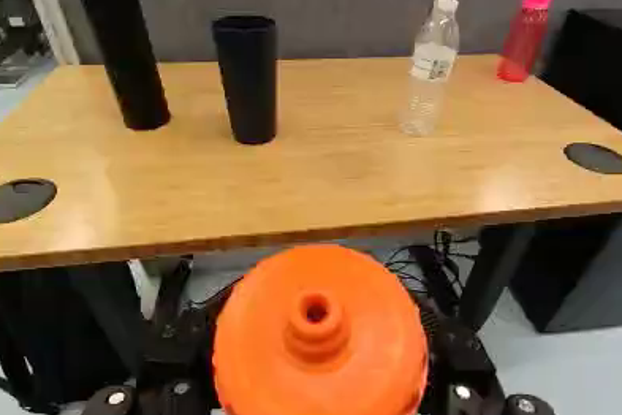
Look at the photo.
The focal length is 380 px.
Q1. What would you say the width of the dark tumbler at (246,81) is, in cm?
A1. 7.6 cm wide.

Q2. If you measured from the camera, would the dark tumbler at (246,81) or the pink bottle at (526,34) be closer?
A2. The dark tumbler is nearer the lens.

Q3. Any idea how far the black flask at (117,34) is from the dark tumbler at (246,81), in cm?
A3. Around 19.1 cm, point to point.

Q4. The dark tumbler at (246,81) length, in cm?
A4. 18.4 cm end to end.

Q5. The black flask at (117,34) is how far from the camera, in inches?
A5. Looks like 20.6 in.

